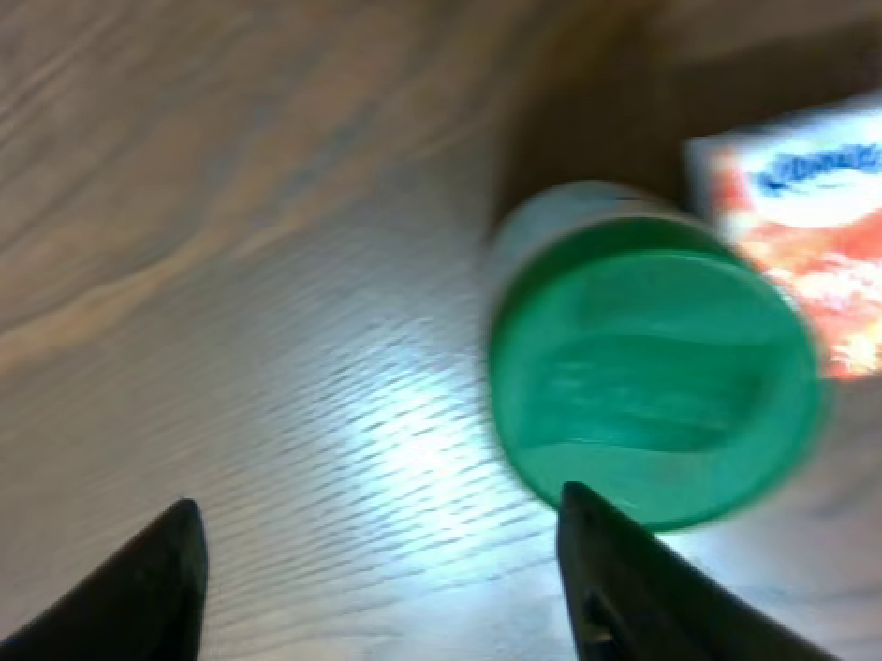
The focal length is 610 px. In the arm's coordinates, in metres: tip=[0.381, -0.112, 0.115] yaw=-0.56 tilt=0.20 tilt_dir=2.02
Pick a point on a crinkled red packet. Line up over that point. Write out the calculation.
Crinkled red packet: pixel (819, 184)
Going straight down, the gripper lands at: (429, 309)
Gap right in the picture ≈ 0.102 m
Gap up in the picture ≈ 0.048 m
Picture right, in the arm's axes = (cos(yaw), sin(yaw)) = (cos(-0.56), sin(-0.56)) = (0.847, -0.531)
Picture up, in the arm's axes = (-sin(yaw), cos(yaw)) = (0.531, 0.847)
Move = gap right * picture right + gap up * picture up = 0.102 * (0.847, -0.531) + 0.048 * (0.531, 0.847) = (0.112, -0.014) m
New position = tip + move = (0.381, -0.112) + (0.112, -0.014) = (0.493, -0.126) m
Distance to move = sqrt(0.112^2 + (-0.014)^2) = 0.113 m
Lined up before the move (within 0.02 m)? 0.113 >= 0.02, so no
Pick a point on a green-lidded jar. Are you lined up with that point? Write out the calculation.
Green-lidded jar: pixel (661, 388)
Going straight down, the gripper lands at: (429, 309)
Gap right in the picture ≈ 0.051 m
Gap up in the picture ≈ 0.014 m (as if seen from straight overhead; perspective puts the point's pixel below the landing spot)
Picture right, in the arm's axes = (cos(yaw), sin(yaw)) = (cos(-0.56), sin(-0.56)) = (0.847, -0.531)
Picture up, in the arm's axes = (-sin(yaw), cos(yaw)) = (0.531, 0.847)
Move = gap right * picture right + gap up * picture up = 0.051 * (0.847, -0.531) + 0.014 * (0.531, 0.847) = (0.051, -0.015) m
New position = tip + move = (0.381, -0.112) + (0.051, -0.015) = (0.432, -0.127) m
Distance to move = sqrt(0.051^2 + (-0.015)^2) = 0.053 m
Lined up (within 0.02 m)? 0.053 >= 0.02, so no
